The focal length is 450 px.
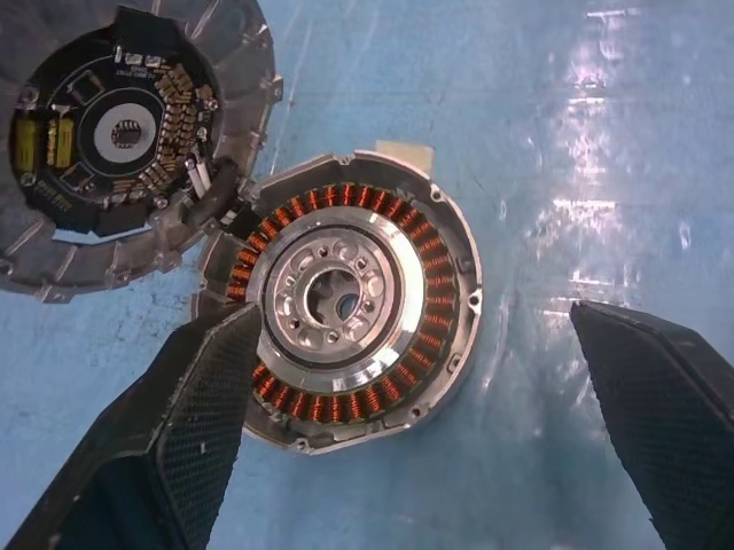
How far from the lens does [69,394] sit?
207 mm

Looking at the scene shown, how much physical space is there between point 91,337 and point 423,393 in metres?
0.168

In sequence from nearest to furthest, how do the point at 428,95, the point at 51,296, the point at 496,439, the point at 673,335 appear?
the point at 673,335 < the point at 51,296 < the point at 496,439 < the point at 428,95

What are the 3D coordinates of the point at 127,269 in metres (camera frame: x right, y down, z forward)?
(-0.072, -0.003, 0.133)

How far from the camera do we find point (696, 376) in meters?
0.065

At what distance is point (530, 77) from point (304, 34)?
0.110 metres

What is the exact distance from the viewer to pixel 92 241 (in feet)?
0.394

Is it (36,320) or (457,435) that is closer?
(457,435)

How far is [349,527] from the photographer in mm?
156

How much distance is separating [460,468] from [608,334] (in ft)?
0.265

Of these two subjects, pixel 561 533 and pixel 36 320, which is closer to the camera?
pixel 561 533

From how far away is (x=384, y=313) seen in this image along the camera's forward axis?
13.6cm

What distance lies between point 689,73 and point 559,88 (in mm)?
44

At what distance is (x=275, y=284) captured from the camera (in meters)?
0.148

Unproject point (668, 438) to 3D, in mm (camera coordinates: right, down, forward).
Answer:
(46, 25, 69)

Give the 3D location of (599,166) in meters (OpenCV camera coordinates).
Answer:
(0.081, -0.040, 0.159)

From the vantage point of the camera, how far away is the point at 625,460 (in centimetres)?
8.3

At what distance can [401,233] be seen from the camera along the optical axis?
0.142 meters

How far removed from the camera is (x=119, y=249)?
0.128 metres

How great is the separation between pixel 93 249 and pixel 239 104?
0.057m

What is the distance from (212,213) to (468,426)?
0.109 meters

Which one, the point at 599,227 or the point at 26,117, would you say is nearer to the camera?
the point at 26,117

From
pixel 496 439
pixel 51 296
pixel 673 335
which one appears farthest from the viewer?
pixel 496 439
